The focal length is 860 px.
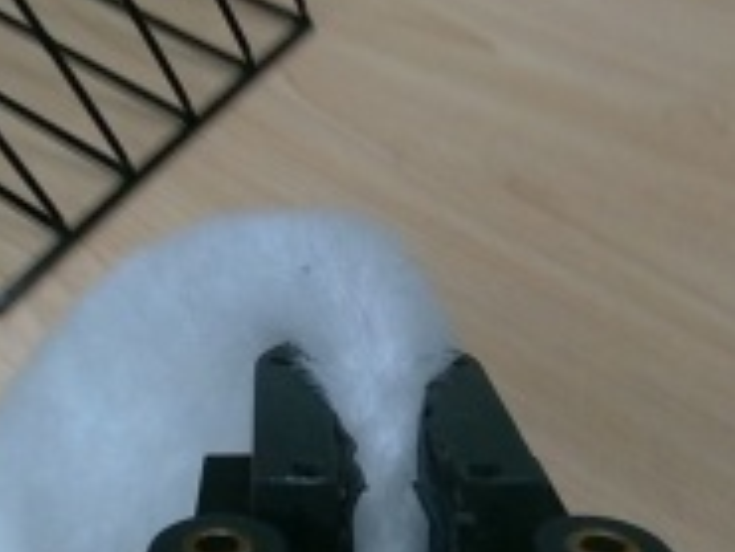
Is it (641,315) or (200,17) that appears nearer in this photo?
(641,315)

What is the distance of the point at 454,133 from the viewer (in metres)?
0.302

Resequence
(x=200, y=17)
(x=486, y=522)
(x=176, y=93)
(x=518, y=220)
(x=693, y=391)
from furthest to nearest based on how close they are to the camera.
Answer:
(x=200, y=17) → (x=176, y=93) → (x=518, y=220) → (x=693, y=391) → (x=486, y=522)

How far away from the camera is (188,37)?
0.330 m

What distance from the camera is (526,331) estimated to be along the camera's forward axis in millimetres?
256

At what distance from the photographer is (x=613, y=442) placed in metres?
0.236

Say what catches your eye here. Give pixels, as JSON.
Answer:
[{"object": "white beanie", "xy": [204, 355]}]

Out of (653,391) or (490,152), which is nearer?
(653,391)

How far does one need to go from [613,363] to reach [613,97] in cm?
10.5

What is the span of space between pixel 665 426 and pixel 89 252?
7.14 inches

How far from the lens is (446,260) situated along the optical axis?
0.271 m

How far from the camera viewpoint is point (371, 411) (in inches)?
4.10

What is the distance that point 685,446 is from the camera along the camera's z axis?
235 mm

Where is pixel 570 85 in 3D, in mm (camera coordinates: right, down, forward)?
(69, -65, 314)

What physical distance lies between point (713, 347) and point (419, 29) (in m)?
0.158

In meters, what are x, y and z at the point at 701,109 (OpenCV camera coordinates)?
(0.111, -0.055, 0.306)

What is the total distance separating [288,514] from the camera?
0.258ft
